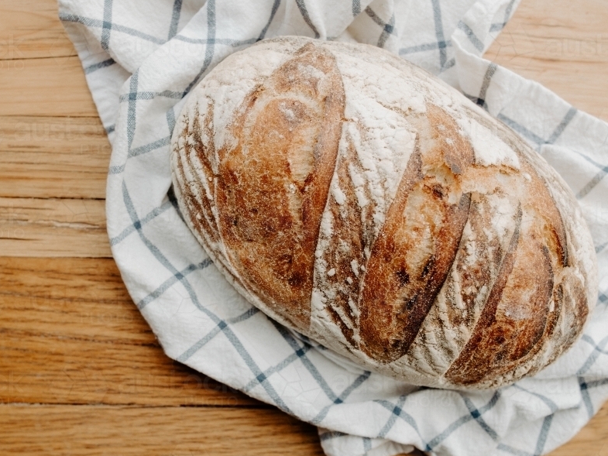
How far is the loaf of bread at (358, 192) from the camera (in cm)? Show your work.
Edges: (184, 104), (588, 318)
Physical size ≈ 23.8 cm
Size in pixels = √((588 - 184)² + (318 - 104)²) = 457 px
Focal length ≈ 920 px
Distance = focal length · physical size / size in pixels = 920 · 23.8 / 457 = 47.9 cm
